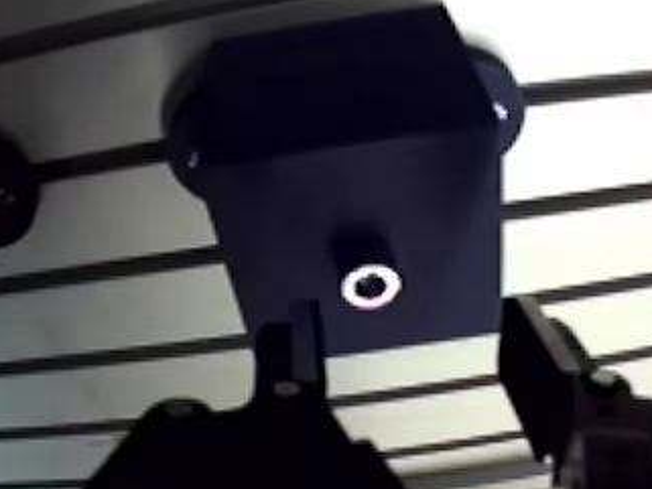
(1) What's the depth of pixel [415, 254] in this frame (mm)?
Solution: 207 millimeters.
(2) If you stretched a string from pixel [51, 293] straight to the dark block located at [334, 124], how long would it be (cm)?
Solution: 16.9 centimeters.
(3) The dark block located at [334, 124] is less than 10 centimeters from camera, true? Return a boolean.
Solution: False
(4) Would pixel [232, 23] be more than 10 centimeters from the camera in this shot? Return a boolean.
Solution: True
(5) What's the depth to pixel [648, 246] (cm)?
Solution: 30.6 centimeters.
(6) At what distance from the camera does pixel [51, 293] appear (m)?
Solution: 0.305 meters.
